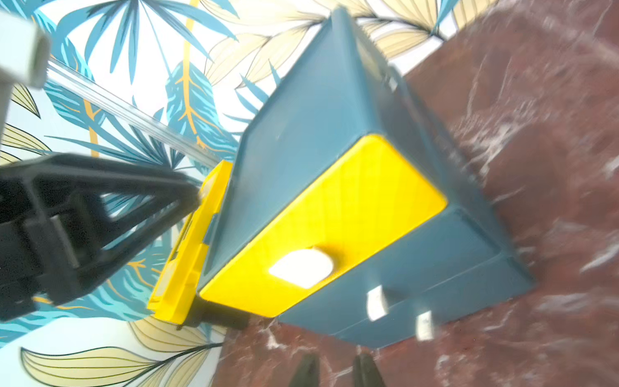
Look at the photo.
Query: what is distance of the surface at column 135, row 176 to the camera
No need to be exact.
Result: 17 cm.
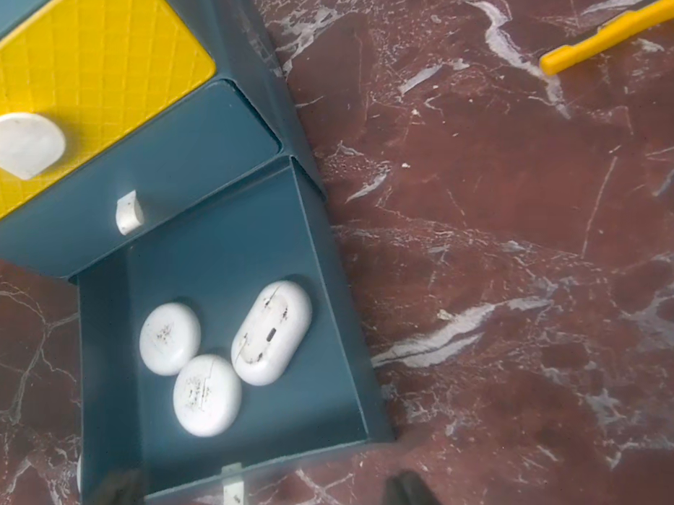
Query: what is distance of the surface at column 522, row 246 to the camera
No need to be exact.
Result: 31 cm.
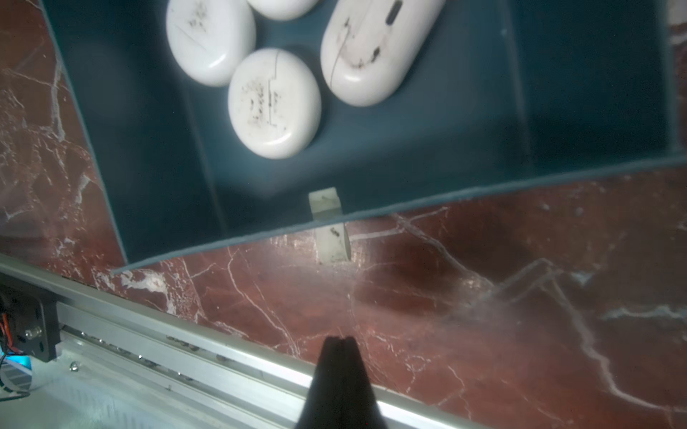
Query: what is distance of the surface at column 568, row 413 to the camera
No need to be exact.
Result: 12 cm.
